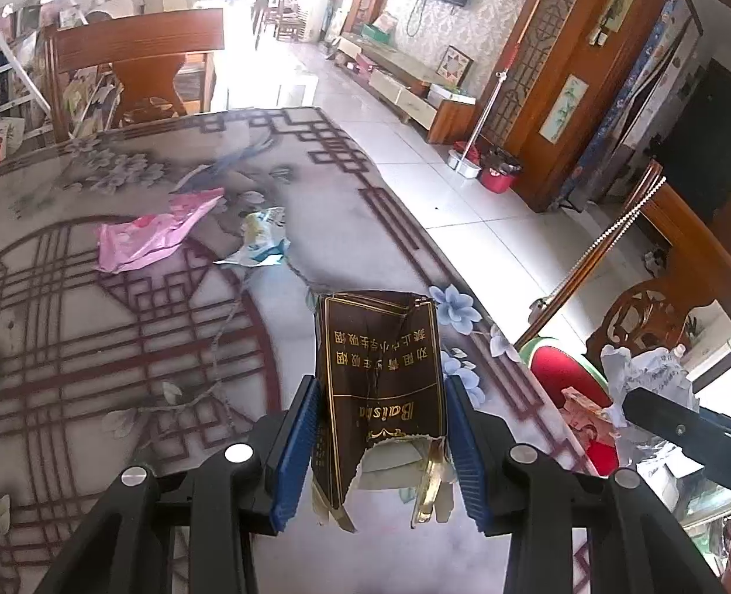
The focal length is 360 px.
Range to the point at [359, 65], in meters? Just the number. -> 2.858
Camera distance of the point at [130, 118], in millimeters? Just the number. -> 486
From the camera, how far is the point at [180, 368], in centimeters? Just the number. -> 26.1
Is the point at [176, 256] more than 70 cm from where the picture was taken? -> no
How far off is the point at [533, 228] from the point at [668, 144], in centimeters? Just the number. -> 214.6
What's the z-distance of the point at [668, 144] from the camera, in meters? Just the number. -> 2.295
